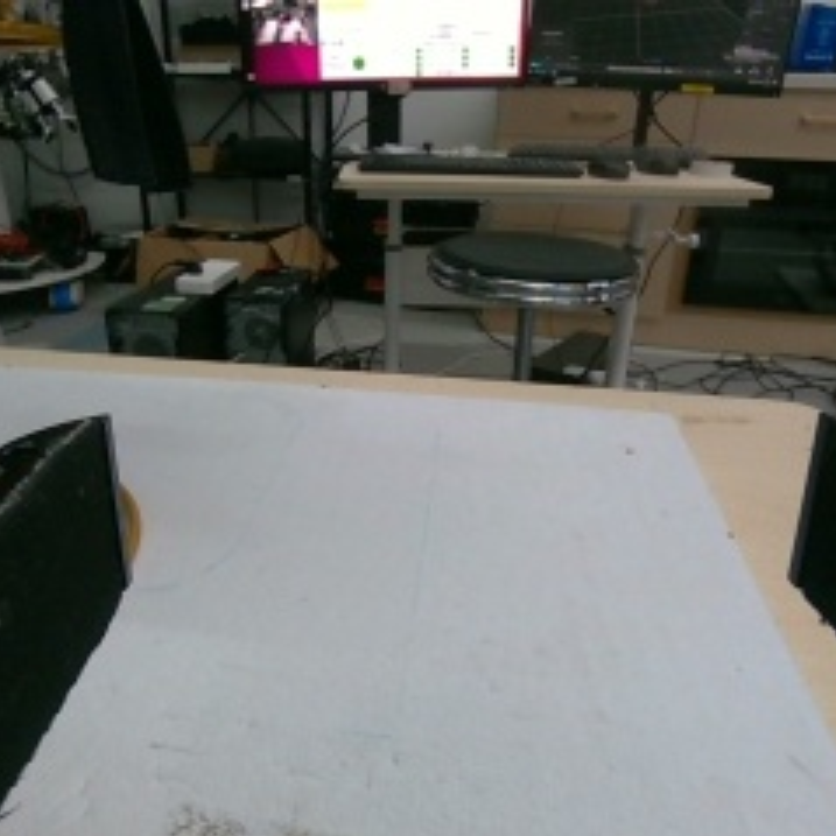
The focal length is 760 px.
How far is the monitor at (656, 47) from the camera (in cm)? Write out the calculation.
Actual size ≈ 52.2 cm
Edge pixels: (529, 47), (788, 47)
Apparent size = 788 - 529 = 259 px
Distance from the camera = focal length * actual size / apparent size = 760 * 52.2 / 259 = 153.2 cm
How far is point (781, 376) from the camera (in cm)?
230.1
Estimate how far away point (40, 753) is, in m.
0.203
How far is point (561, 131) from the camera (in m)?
2.354
